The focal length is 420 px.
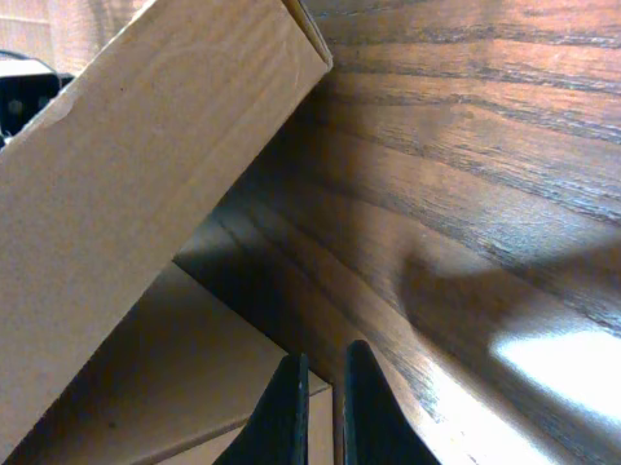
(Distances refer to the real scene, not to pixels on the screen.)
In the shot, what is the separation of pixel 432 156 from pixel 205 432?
0.093m

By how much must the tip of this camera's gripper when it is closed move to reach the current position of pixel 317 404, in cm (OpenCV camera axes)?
(0.2, 2.0, 3.8)

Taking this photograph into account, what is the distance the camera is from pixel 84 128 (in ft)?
0.247

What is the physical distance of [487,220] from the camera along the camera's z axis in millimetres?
81

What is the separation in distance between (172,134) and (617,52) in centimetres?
7.6

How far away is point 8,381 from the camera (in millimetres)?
80

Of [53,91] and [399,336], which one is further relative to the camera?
[53,91]

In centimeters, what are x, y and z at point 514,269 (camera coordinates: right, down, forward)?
(3.8, 0.7, 7.8)

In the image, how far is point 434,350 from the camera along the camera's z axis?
0.321 ft

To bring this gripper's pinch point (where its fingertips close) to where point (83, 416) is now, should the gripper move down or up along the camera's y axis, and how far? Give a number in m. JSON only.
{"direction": "down", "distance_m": 0.018}

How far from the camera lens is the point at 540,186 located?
0.072 metres

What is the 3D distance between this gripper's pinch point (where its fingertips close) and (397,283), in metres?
0.032

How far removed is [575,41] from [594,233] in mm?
30

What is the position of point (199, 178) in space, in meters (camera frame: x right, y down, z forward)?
(-0.024, -0.012, 0.090)

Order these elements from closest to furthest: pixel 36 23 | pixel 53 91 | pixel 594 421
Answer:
pixel 594 421 → pixel 53 91 → pixel 36 23

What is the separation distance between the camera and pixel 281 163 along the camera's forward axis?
0.469 ft

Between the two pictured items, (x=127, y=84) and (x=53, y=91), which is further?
(x=53, y=91)

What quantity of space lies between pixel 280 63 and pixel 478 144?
0.045 metres

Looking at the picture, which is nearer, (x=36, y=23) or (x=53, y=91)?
(x=53, y=91)

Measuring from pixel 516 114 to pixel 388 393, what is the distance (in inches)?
2.13

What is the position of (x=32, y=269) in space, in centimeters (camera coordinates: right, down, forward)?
(-5.1, 0.7, 7.7)

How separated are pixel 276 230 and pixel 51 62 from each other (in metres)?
0.847

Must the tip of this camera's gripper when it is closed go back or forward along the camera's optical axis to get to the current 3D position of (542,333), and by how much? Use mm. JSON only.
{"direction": "back", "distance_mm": 20}

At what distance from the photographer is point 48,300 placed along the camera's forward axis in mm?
80

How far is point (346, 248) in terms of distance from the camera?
0.120 metres

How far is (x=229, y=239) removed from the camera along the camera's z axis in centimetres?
19.0

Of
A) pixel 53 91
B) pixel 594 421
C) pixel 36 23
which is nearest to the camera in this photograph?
pixel 594 421
